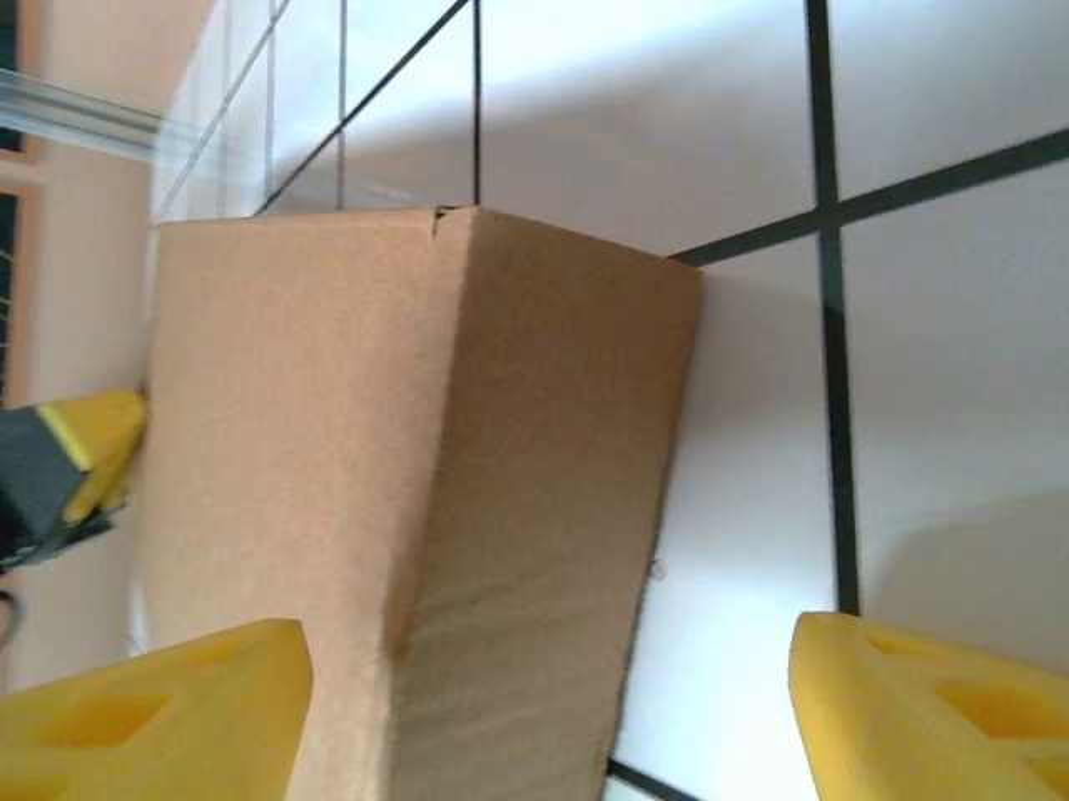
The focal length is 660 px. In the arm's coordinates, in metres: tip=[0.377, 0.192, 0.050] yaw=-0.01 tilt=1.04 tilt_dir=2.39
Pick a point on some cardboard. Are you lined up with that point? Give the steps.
Cardboard: pixel (413, 421)
Going straight down, the gripper lands at: (717, 620)
Gap right in the image ≈ -0.013 m
Gap up in the image ≈ 0.034 m
Image right, in the arm's axes = (cos(yaw), sin(yaw)) = (cos(-0.01), sin(-0.01)) = (1.000, -0.010)
Image up, in the arm's axes = (-sin(yaw), cos(yaw)) = (0.010, 1.000)
Move = gap right × image right + gap up × image up = -0.013 × (1.000, -0.010) + 0.034 × (0.010, 1.000) = (-0.013, 0.034) m
Target = tip + move = (0.377, 0.192) + (-0.013, 0.034) = (0.364, 0.226) m
Length of the move = √((-0.013)² + 0.034²) = 0.036 m
Lined up (within 0.02 m)? 0.036 ≥ 0.02, so no
